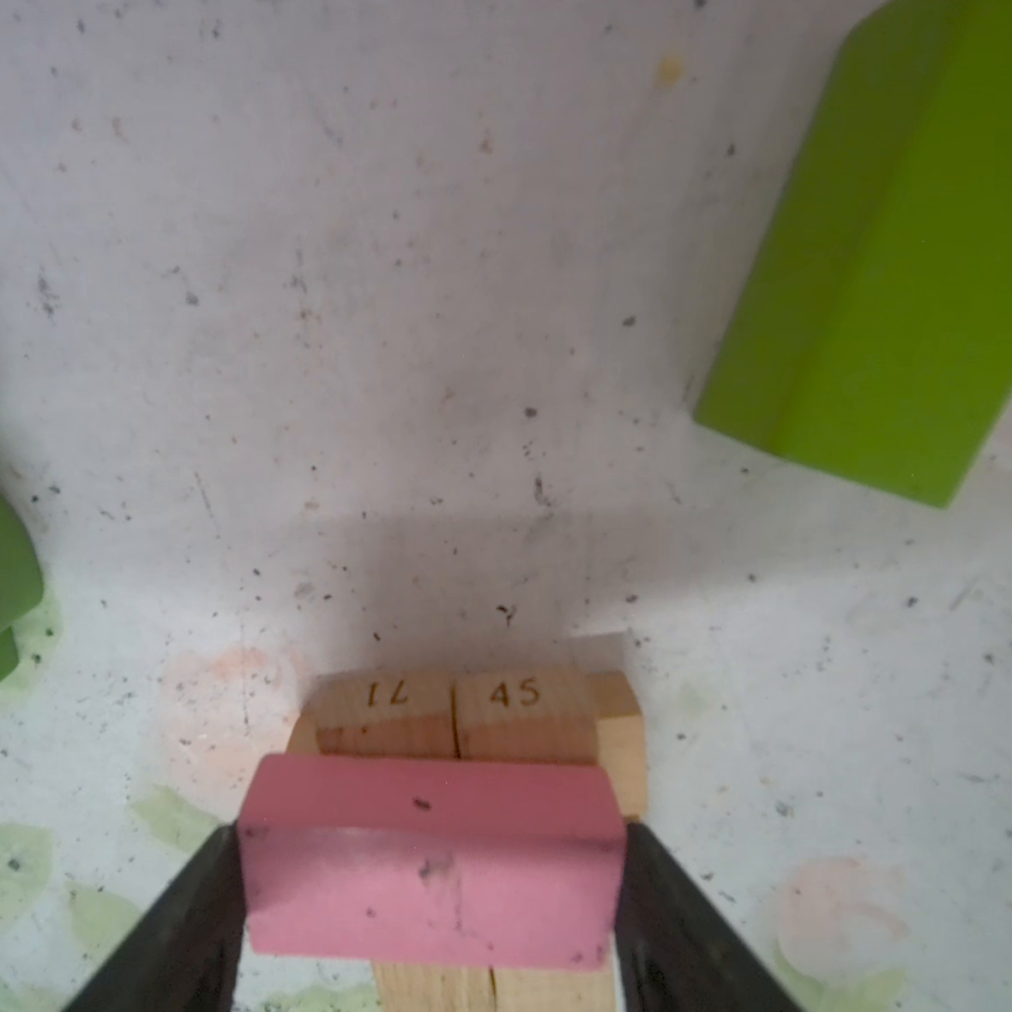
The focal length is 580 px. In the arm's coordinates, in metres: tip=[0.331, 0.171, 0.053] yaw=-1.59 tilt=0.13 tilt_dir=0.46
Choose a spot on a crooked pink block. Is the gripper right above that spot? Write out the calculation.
Crooked pink block: pixel (403, 859)
Where the gripper would land: (423, 858)
Gap right in the image ≈ -0.003 m
Gap up in the image ≈ 0.004 m
Image right, in the arm's axes = (cos(yaw), sin(yaw)) = (cos(-1.59), sin(-1.59)) = (-0.019, -1.000)
Image up, in the arm's axes = (-sin(yaw), cos(yaw)) = (1.000, -0.019)
Move = gap right * image right + gap up * image up = -0.003 * (-0.019, -1.000) + 0.004 * (1.000, -0.019) = (0.004, 0.003) m
Target = tip + move = (0.331, 0.171) + (0.004, 0.003) = (0.335, 0.174) m
Distance to move = sqrt(0.004^2 + 0.003^2) = 0.005 m
Lined up (within 0.02 m)? 0.005 < 0.02, so yes
